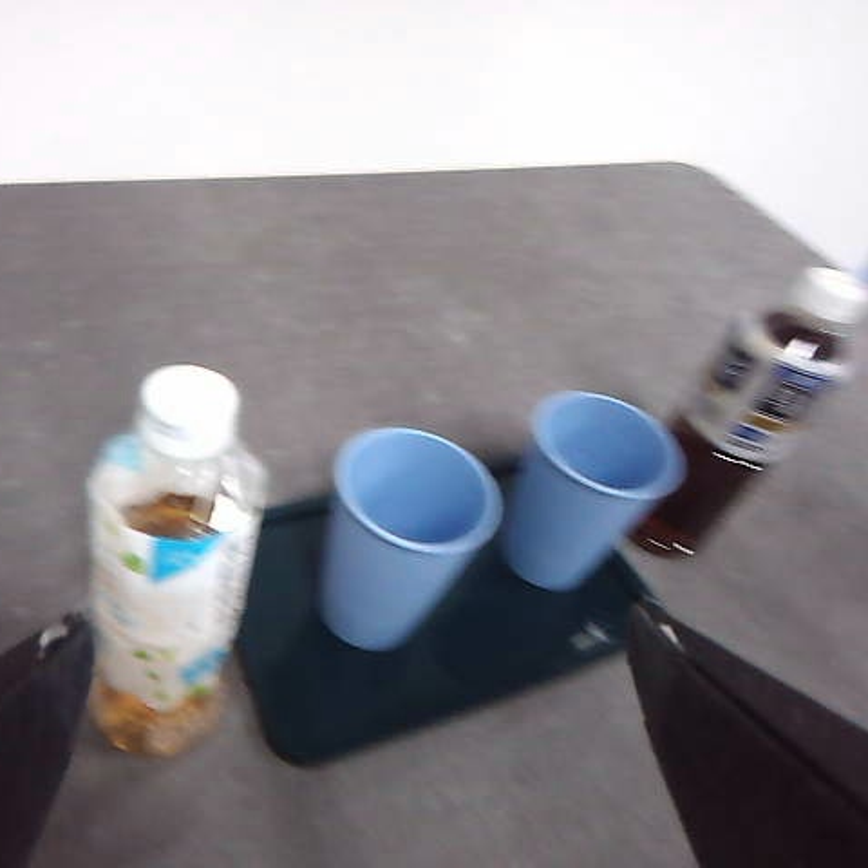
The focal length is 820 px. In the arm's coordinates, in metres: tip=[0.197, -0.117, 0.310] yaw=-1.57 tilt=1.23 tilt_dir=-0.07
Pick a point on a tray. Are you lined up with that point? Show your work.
Tray: pixel (500, 637)
Going straight down, the gripper lands: below the picture
Gap right in the picture ≈ 0.129 m
Gap up in the picture ≈ 0.214 m
Picture right, in the arm's axes = (cos(yaw), sin(yaw)) = (cos(-1.57), sin(-1.57)) = (0.001, -1.000)
Picture up, in the arm's axes = (-sin(yaw), cos(yaw)) = (1.000, 0.001)
Move = gap right × picture right + gap up × picture up = 0.129 × (0.001, -1.000) + 0.214 × (1.000, 0.001) = (0.214, -0.129) m
Goal = tip + move = (0.197, -0.117) + (0.214, -0.129) = (0.411, -0.246) m
Distance to move = √(0.214² + (-0.129)²) = 0.250 m
Lined up (within 0.02 m)? 0.250 ≥ 0.02, so no
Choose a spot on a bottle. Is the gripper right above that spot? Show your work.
Bottle: pixel (785, 357)
Going straight down, the gripper lands: below the picture
Gap right in the picture ≈ 0.252 m
Gap up in the picture ≈ 0.293 m
Picture right, in the arm's axes = (cos(yaw), sin(yaw)) = (cos(-1.57), sin(-1.57)) = (0.001, -1.000)
Picture up, in the arm's axes = (-sin(yaw), cos(yaw)) = (1.000, 0.001)
Move = gap right × picture right + gap up × picture up = 0.252 × (0.001, -1.000) + 0.293 × (1.000, 0.001) = (0.293, -0.252) m
Goal = tip + move = (0.197, -0.117) + (0.293, -0.252) = (0.490, -0.369) m
Distance to move = √(0.293² + (-0.252)²) = 0.386 m
Lined up (within 0.02 m)? 0.386 ≥ 0.02, so no
